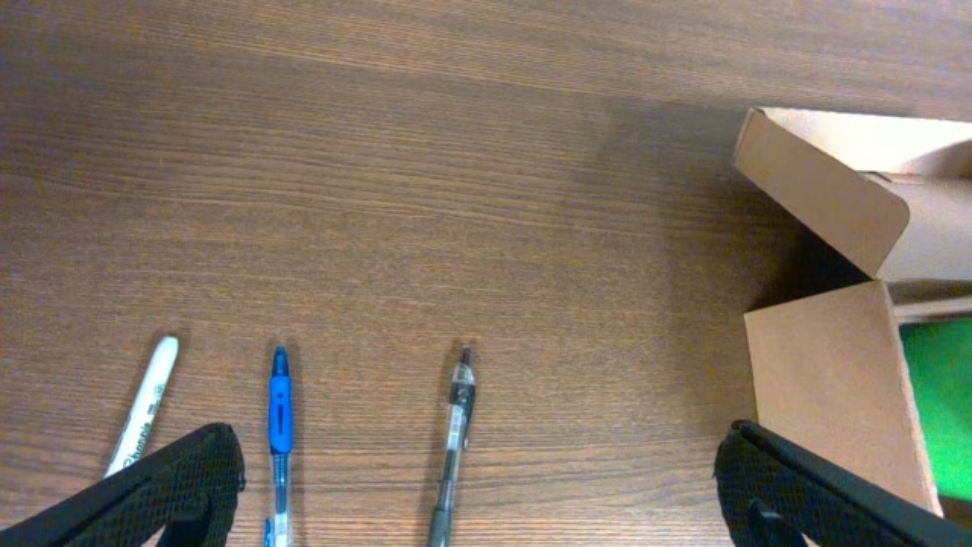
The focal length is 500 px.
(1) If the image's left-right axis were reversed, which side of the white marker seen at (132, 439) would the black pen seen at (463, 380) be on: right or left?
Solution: left
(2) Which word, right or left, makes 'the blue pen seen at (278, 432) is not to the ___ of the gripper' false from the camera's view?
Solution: left
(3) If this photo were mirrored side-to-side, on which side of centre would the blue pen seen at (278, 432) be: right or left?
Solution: right
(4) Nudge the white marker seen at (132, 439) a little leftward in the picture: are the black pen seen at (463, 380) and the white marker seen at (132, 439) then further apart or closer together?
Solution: further apart
